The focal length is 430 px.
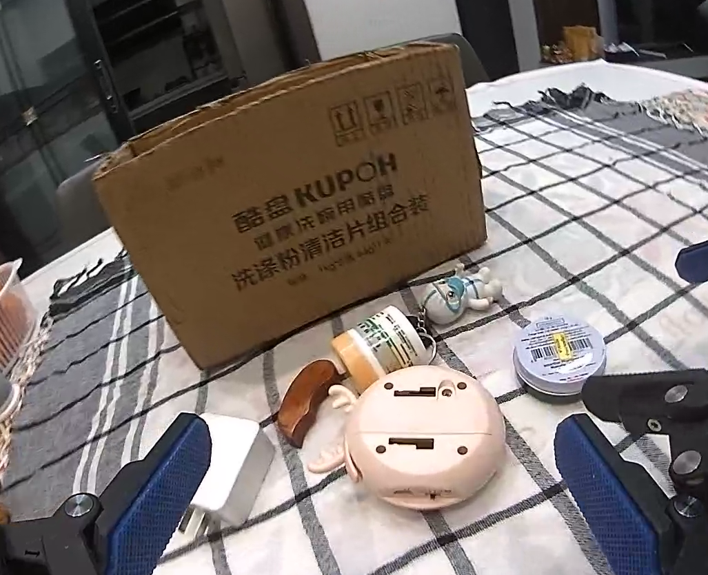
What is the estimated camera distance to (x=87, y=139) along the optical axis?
1301 millimetres

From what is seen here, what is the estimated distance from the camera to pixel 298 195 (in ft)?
0.784

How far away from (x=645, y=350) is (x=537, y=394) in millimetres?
72

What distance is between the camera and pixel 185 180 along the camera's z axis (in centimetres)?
21.2

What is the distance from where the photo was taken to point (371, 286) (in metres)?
0.290

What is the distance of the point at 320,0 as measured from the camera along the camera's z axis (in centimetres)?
124.4

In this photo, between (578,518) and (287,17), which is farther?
(287,17)

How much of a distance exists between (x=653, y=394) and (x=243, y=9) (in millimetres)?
1775

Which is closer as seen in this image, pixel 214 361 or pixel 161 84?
pixel 214 361

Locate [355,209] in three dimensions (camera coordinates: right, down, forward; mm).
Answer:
(1, -48, 256)

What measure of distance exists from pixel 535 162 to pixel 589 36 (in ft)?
8.276

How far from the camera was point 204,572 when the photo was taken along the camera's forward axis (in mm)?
166

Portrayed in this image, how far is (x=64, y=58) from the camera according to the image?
110.6 cm

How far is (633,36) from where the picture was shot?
7.675 ft

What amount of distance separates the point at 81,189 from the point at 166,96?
2.793 meters

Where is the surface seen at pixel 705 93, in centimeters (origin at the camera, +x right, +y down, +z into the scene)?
(63.9, -36.9, 51.7)

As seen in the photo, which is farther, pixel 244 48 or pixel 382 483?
pixel 244 48

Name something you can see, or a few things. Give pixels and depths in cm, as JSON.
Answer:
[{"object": "pink round plastic toy", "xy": [425, 439], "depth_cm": 16.3}]
